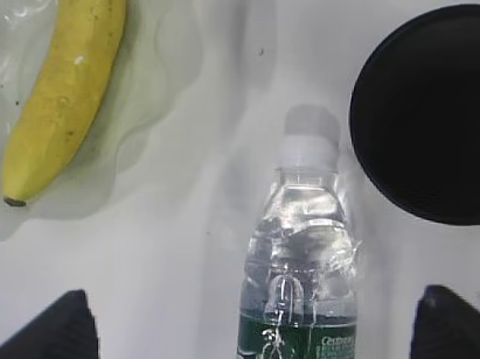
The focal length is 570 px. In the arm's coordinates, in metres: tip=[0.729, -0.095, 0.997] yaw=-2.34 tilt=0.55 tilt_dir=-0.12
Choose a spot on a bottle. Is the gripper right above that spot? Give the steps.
Bottle: at (297, 352)
Where the gripper would land: (374, 230)
Gap right in the image: about -0.028 m
Gap up in the image: about -0.054 m
Image right, in the arm's axes = (cos(yaw), sin(yaw)) = (cos(-2.34), sin(-2.34)) = (-0.696, -0.718)
Image up, in the arm's axes = (-sin(yaw), cos(yaw)) = (0.718, -0.696)
Move = gap right * image right + gap up * image up = -0.028 * (-0.696, -0.718) + (-0.054) * (0.718, -0.696) = (-0.019, 0.058) m
Target = tip + move = (0.729, -0.095) + (-0.019, 0.058) = (0.710, -0.037) m
Length of the move = sqrt((-0.019)^2 + 0.058^2) = 0.061 m
Lined up (within 0.02 m)? 0.061 >= 0.02, so no
